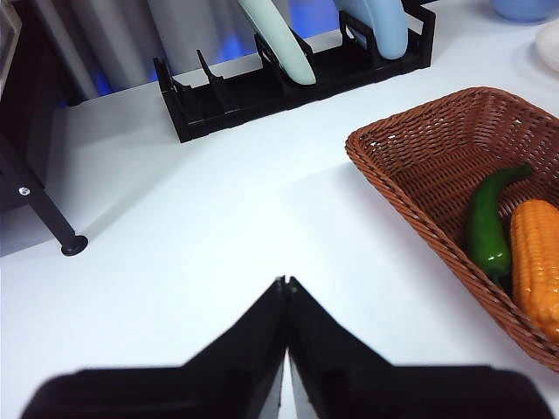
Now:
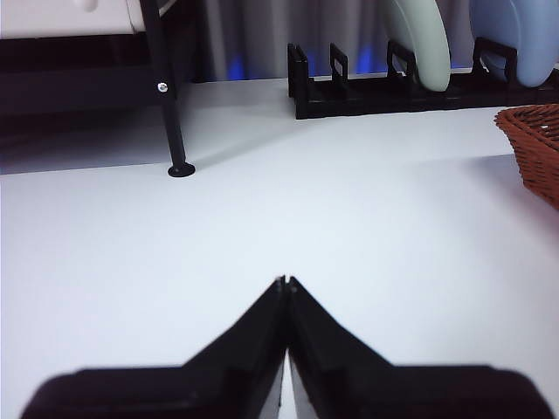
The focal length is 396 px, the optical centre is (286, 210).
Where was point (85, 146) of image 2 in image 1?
out of view
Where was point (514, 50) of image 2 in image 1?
[370, 29]
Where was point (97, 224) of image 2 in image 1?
[6, 337]
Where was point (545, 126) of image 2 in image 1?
[392, 136]
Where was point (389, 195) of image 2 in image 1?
[272, 230]
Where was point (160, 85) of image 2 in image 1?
[21, 189]
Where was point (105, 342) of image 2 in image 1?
out of view
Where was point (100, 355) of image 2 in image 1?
out of view
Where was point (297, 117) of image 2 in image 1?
[180, 140]
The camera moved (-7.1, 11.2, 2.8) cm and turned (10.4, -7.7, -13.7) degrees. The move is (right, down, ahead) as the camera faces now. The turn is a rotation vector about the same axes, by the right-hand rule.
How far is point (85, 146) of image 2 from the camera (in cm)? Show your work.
In image 1: out of view, so can't triangulate
Estimated depth: about 48.4 cm
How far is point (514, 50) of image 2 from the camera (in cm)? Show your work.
In image 1: (370, 29)
Lens distortion: small
Without the rotation = (370, 29) rotated by (-10.4, 7.7, 13.7) degrees = (453, 134)
Parallax in y = 134 - 50 = 84 px
Pixels from centre = 134 - 210 = -76 px
Depth = (focal length * move down - pixels from centre * move ahead) / parallax = (396 * 11.2 - (-76) * 2.8) / 84 = (4435.2 - (-212.8)) / 84 = 4648 / 84 = 55.3 cm
